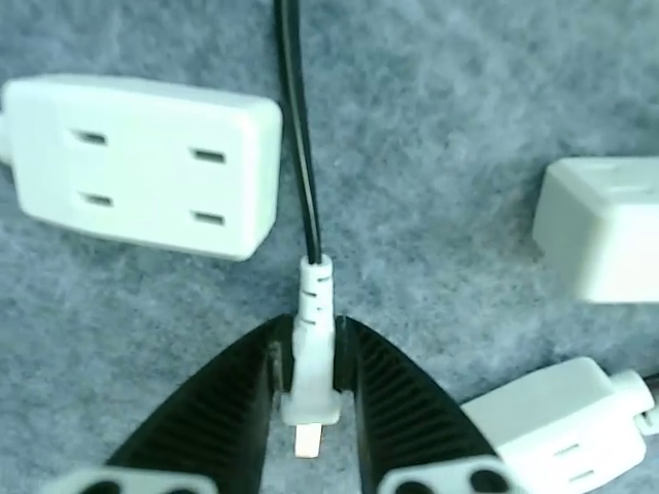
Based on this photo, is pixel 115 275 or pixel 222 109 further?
pixel 115 275

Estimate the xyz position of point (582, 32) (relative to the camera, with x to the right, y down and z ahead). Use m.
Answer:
(0.051, -0.046, 0.098)

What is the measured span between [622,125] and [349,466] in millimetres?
122

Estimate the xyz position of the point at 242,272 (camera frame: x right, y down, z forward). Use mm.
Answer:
(-26, 6, 120)

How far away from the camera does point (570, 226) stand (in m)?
0.094

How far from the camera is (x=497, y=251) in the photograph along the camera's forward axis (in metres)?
0.118

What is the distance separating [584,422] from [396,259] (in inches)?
2.43

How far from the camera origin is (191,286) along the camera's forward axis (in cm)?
12.2

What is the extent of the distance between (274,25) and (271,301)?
0.066m

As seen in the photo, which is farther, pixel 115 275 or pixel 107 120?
pixel 115 275

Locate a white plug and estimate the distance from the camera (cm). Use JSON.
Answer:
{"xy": [311, 355], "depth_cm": 11.2}

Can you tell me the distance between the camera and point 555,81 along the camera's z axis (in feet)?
0.336

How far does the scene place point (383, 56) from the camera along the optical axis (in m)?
0.100

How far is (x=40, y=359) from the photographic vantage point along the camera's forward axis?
0.131m

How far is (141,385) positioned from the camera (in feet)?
0.441

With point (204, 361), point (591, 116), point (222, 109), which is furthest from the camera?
point (204, 361)

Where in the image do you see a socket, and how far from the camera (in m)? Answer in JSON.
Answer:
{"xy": [139, 166], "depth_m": 0.088}

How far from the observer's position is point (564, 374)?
12.6cm

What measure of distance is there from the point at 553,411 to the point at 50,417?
0.471 ft
